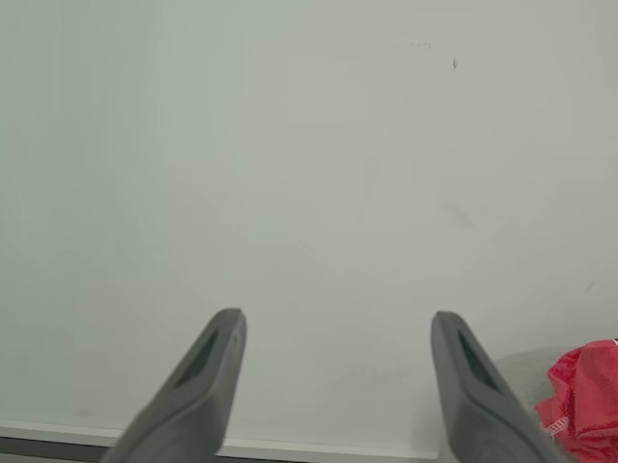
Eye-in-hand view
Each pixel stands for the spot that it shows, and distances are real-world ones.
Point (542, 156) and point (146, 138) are 452 millimetres apart.
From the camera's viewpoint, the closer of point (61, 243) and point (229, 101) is point (229, 101).
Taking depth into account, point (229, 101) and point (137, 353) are 383 millimetres apart.
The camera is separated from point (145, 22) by 550 millimetres.
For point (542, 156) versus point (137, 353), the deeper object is point (137, 353).
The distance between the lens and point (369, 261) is 584 millimetres.
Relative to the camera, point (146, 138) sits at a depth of 587 millimetres.
